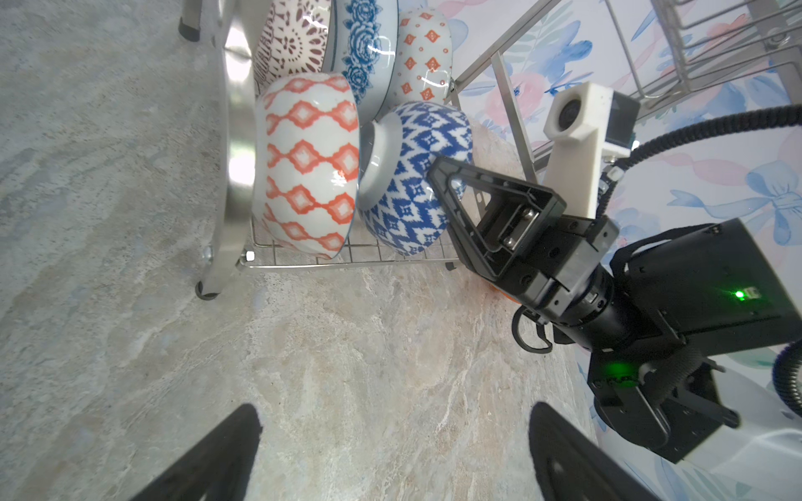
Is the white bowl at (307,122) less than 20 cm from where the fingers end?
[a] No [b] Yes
[b] Yes

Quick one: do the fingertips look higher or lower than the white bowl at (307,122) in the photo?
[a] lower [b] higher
[a] lower

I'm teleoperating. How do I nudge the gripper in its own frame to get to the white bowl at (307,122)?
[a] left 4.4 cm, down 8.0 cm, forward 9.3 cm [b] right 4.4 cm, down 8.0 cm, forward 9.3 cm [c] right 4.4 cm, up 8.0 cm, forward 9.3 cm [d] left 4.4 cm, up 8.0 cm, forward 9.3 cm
[d] left 4.4 cm, up 8.0 cm, forward 9.3 cm

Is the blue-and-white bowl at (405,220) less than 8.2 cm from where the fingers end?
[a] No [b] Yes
[a] No

